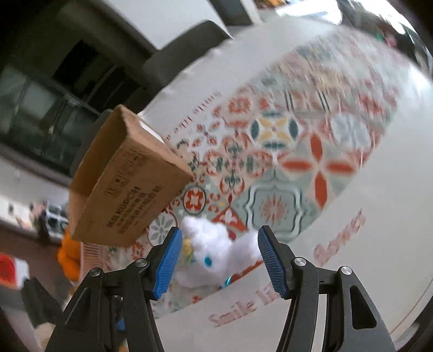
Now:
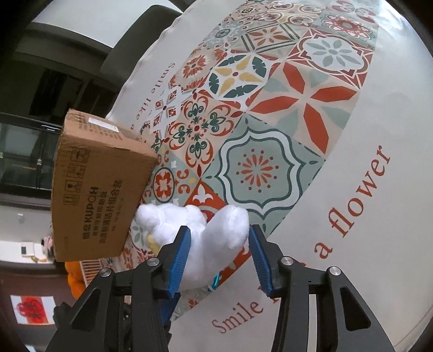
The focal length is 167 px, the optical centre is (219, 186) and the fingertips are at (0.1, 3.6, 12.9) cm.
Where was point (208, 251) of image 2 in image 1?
[233, 258]
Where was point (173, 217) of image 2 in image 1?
[208, 230]
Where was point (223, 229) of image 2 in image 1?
[248, 244]
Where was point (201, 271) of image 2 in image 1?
[224, 271]
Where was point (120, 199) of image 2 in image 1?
[153, 202]
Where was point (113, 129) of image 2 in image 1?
[160, 139]
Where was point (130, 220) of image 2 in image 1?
[151, 220]
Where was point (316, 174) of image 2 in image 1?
[312, 222]
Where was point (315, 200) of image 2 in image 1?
[308, 238]
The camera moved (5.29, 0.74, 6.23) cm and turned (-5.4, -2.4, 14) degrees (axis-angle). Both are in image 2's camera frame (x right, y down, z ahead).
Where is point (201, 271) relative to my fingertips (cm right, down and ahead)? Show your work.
In image 1: (224, 271)
Lens distortion: too large to triangulate
Depth by eye ~ 12.5 cm
Right of the camera ~ -1.4 cm
Down from the camera ~ 7.0 cm
Offset = (right, down, depth) - fingertips = (-1.4, 7.0, 12.5) - (0.1, 3.6, 12.9) = (-1.5, 3.4, -0.4) cm
Would the fingertips close on that exact spot? no
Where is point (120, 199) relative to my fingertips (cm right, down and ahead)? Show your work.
In image 1: (153, 202)
Lens distortion: too large to triangulate
Depth by eye ~ 22.6 cm
Right of the camera ~ -15.2 cm
Down from the camera ~ 2.1 cm
Offset = (right, down, depth) - fingertips = (-15.2, 2.1, 22.6) - (0.1, 3.6, 12.9) = (-15.3, -1.5, 9.7) cm
Would the fingertips close on that exact spot? no
